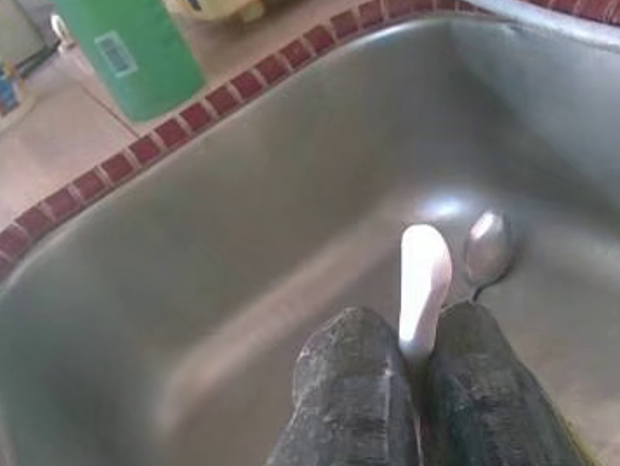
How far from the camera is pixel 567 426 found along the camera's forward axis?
66 mm

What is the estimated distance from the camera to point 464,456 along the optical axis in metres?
0.065

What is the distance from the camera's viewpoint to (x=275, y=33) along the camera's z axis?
19.54 inches

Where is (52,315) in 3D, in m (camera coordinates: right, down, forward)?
(-0.151, 0.049, 0.418)

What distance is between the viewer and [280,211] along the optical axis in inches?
19.07

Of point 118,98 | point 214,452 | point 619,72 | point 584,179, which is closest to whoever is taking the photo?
point 619,72

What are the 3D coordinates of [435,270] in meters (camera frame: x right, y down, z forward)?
(0.015, 0.005, 0.083)

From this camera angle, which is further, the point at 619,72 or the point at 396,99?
the point at 396,99

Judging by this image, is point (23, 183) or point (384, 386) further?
point (23, 183)

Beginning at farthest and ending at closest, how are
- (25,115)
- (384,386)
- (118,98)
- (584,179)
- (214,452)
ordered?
(25,115)
(118,98)
(214,452)
(584,179)
(384,386)

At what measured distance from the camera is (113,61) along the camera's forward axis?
45.4 centimetres

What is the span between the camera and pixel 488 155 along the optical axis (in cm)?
44.7

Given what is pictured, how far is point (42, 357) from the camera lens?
0.387 metres

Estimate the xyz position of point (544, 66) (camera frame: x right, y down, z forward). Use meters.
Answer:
(0.122, -0.086, 0.360)

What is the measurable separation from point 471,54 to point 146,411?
0.303 m

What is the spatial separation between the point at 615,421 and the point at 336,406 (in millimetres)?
310

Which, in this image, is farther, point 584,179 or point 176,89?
point 176,89

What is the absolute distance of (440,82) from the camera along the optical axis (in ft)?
1.455

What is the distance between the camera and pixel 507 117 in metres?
0.413

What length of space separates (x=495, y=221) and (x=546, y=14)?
14.9 centimetres

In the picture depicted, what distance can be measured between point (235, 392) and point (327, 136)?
182 mm

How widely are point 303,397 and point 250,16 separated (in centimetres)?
49.4

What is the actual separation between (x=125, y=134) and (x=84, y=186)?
0.049 meters
